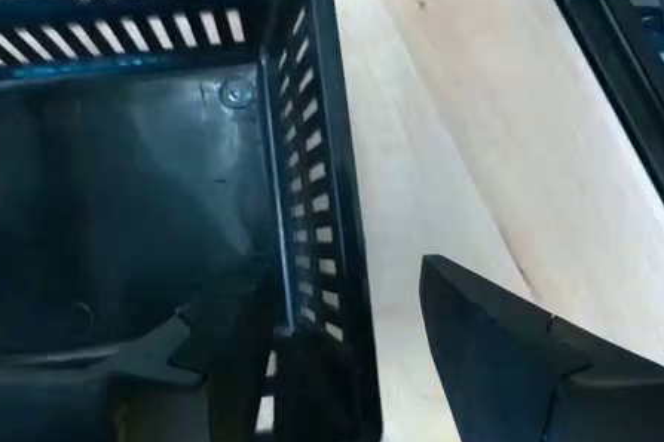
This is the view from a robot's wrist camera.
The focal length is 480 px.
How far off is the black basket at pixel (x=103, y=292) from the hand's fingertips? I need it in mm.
About 78 mm.
